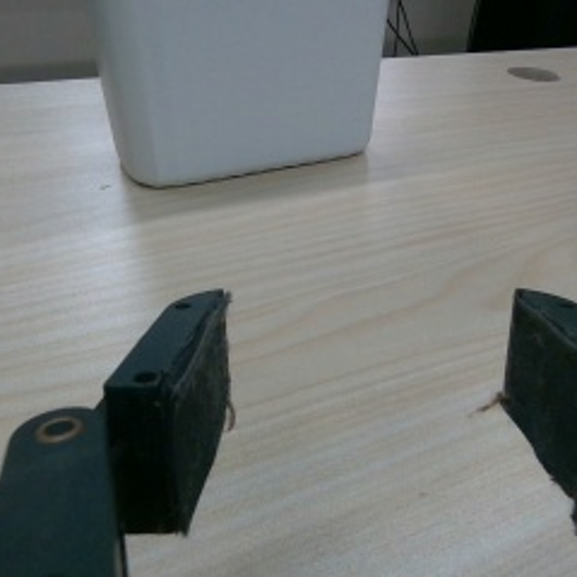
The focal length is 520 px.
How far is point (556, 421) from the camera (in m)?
0.08
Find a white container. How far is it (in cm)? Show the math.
Location: (239, 78)
Edge pixels: (104, 93), (373, 93)
Size in the image = 373 - 104 = 269 px
Real size ~ 13.8 cm
Depth = focal length * real size / size in the image = 520 * 13.8 / 269 = 26.7 cm
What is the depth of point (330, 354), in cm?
17.8
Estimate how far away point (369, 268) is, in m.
0.22
